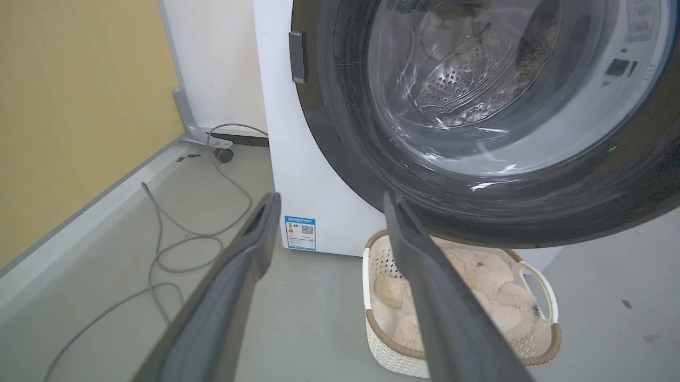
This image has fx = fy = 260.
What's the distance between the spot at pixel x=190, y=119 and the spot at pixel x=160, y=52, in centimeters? 25.6 centimeters
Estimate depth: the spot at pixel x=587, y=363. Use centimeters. 47.4 centimeters
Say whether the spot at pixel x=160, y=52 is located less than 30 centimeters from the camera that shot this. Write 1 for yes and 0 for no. 0
